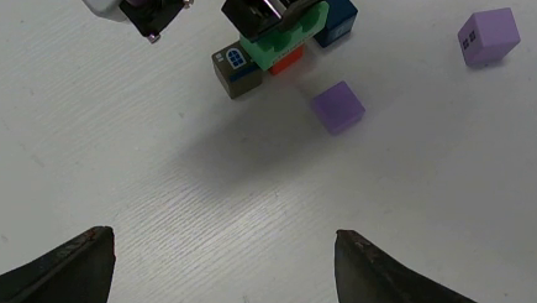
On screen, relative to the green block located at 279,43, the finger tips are lower.
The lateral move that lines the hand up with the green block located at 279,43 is 0.033 meters right.
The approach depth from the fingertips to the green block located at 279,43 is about 0.214 meters.
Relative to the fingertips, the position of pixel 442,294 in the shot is lower.
